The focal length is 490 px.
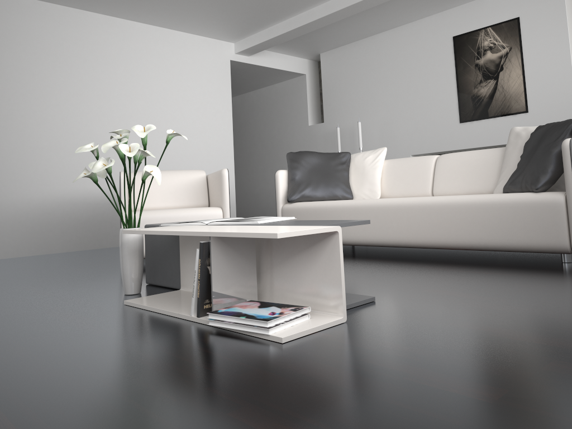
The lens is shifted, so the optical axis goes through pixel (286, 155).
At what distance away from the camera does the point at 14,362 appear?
1.36 m

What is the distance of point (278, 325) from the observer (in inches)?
58.7

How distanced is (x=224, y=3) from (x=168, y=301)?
3857 mm

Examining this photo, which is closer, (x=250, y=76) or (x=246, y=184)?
(x=250, y=76)

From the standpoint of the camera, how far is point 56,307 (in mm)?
2106

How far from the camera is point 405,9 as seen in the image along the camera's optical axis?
5.61 metres

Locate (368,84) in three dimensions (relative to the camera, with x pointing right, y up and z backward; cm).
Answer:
(110, 95, -651)

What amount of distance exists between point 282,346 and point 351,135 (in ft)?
17.9

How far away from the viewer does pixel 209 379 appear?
1156mm

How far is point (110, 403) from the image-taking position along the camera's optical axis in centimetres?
105

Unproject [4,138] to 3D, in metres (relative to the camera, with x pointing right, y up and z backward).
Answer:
(-2.61, 0.15, -4.57)

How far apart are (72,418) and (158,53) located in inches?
203

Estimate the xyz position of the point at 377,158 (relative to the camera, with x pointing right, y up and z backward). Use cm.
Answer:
(77, -2, -412)

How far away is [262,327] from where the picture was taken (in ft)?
4.83

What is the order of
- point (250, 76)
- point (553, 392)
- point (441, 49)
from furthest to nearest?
1. point (250, 76)
2. point (441, 49)
3. point (553, 392)

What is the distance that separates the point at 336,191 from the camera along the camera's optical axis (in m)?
4.01

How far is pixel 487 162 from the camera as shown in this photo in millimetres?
3468

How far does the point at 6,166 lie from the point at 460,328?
439 centimetres

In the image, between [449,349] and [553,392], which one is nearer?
[553,392]

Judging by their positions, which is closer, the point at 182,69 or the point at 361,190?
the point at 361,190

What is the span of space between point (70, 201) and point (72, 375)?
158 inches

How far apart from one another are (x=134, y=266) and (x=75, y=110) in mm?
3219

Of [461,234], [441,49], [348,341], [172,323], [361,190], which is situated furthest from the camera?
[441,49]
